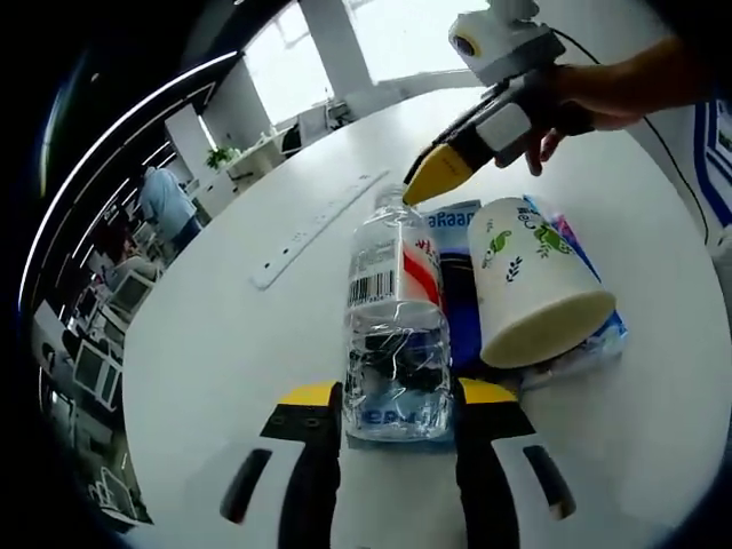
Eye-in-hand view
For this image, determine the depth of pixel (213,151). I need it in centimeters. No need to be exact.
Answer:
227 centimeters.
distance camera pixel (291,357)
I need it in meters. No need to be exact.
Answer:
0.20 meters.
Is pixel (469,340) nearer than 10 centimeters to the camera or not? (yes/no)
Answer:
No.
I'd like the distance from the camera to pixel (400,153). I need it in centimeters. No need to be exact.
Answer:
45 centimeters.
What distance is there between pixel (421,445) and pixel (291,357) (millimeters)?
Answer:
135 millimeters.
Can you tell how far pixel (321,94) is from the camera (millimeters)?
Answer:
2384 millimeters.
